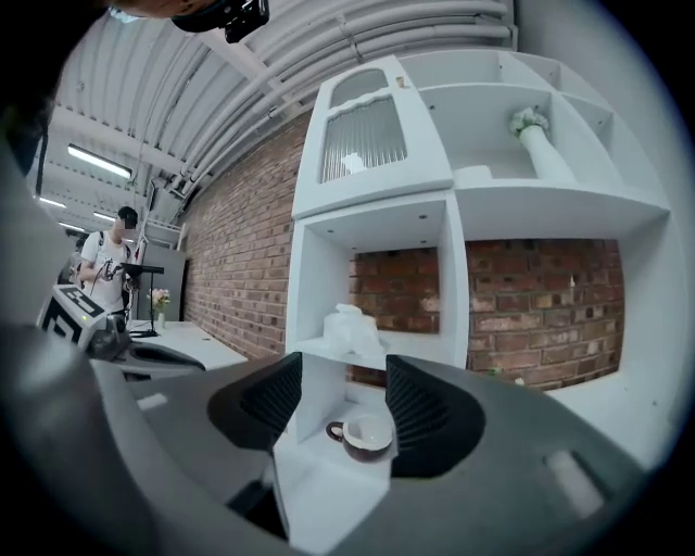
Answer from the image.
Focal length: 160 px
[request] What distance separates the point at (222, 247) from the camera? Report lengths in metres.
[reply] 1.095 m
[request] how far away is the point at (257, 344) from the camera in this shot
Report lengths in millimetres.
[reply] 764 mm
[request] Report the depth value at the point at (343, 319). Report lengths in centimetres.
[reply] 25.1 cm
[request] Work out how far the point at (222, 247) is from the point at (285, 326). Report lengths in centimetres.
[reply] 92.2 cm
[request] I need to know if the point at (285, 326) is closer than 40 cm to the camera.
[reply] No
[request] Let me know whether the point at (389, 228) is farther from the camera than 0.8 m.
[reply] No
